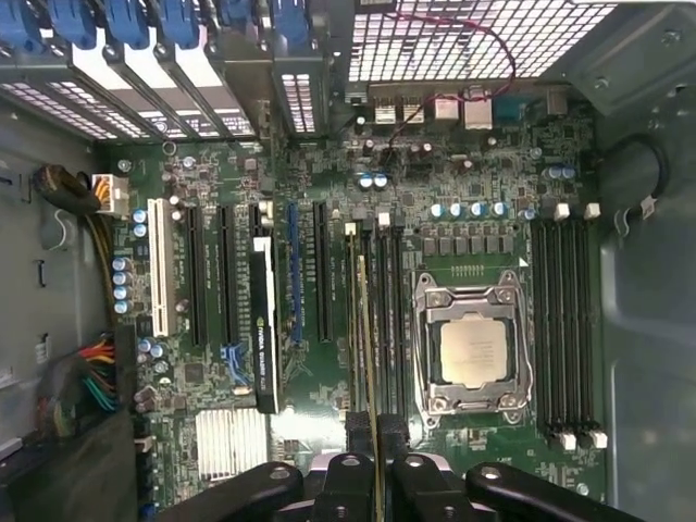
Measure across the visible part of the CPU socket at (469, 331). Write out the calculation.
Actual span ≈ 8.3 cm
Opposite edges: (467, 287), (475, 412)
Apparent span = √((475 - 467)² + (412 - 287)²) = 125 px
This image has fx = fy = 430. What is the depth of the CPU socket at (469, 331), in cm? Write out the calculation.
Distance from the camera = focal length × actual span / apparent span = 430 × 8.3 / 125 = 28.6 cm
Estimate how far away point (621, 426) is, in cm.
27.7
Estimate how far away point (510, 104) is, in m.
0.276
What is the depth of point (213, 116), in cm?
23.8
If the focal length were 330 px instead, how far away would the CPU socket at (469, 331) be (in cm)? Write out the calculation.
Distance from the camera = focal length × actual span / apparent span = 330 × 8.3 / 125 = 21.9 cm
